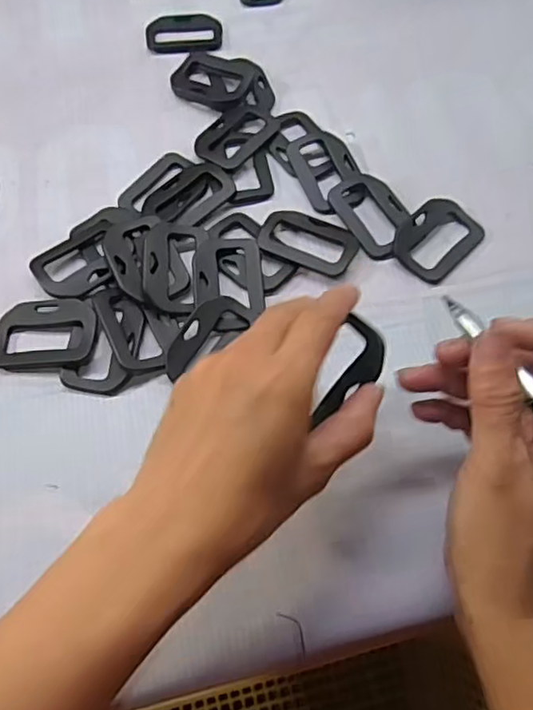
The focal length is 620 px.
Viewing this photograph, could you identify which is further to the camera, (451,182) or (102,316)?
(451,182)

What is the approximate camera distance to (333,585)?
0.303 m

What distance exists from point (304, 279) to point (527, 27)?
1.000 ft

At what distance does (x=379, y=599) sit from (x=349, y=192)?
0.817 ft

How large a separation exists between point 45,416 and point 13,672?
0.500 feet

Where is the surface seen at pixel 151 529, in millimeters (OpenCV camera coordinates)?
(-42, 63, 226)

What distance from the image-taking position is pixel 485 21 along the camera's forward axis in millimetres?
488

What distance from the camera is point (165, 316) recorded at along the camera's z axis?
36.7 centimetres

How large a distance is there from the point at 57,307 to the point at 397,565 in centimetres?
23.6

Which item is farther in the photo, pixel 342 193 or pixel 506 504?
pixel 342 193

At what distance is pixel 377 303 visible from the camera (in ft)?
1.233

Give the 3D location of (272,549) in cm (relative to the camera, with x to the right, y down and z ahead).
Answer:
(0.3, 9.6, 30.9)

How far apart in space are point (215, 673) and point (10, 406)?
0.174 meters

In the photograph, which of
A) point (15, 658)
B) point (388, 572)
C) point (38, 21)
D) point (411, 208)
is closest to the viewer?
point (15, 658)

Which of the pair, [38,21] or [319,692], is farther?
[38,21]

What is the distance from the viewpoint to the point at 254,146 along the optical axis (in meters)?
0.420

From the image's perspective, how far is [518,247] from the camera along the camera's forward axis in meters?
0.396

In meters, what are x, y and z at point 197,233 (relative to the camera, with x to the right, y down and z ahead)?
(-0.044, -0.077, 0.386)

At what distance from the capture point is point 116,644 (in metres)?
0.213

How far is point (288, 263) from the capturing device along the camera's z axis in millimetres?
384

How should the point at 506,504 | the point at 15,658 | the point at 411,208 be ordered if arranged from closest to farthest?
the point at 15,658 < the point at 506,504 < the point at 411,208

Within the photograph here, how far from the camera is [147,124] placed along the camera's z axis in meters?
0.443

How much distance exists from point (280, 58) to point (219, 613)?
39.5 cm
